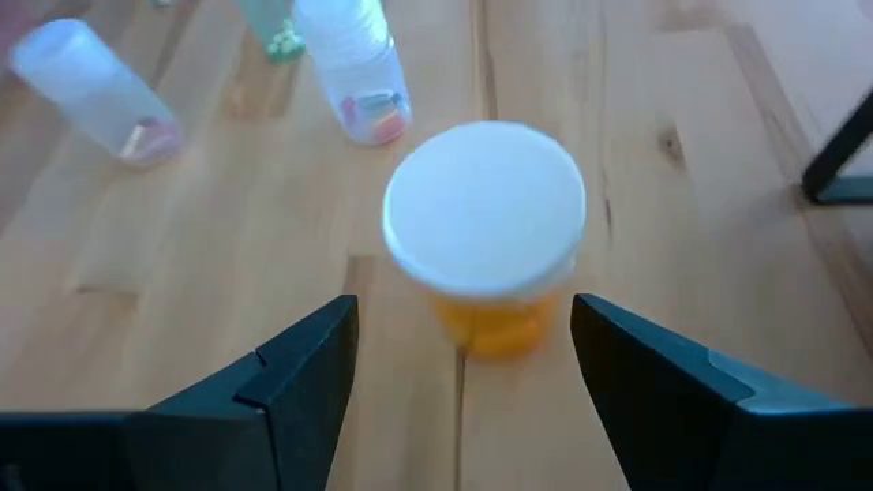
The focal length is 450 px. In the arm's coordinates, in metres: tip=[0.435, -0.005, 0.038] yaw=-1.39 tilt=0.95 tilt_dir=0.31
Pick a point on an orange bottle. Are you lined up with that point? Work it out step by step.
Orange bottle: at (486, 246)
Going straight down, the gripper lands at: (491, 375)
Offset right in the picture ≈ 0.004 m
Offset up in the picture ≈ 0.018 m
Picture right, in the arm's axes = (cos(yaw), sin(yaw)) = (cos(-1.39), sin(-1.39)) = (0.180, -0.984)
Picture up, in the arm's axes = (-sin(yaw), cos(yaw)) = (0.984, 0.180)
Move = offset right × picture right + offset up × picture up = 0.004 × (0.180, -0.984) + 0.018 × (0.984, 0.180) = (0.018, -0.001) m
Target = tip + move = (0.435, -0.005) + (0.018, -0.001) = (0.453, -0.006) m
Length of the move = √(0.018² + (-0.001)²) = 0.018 m
Lined up (within 0.02 m)? 0.018 < 0.02, so yes
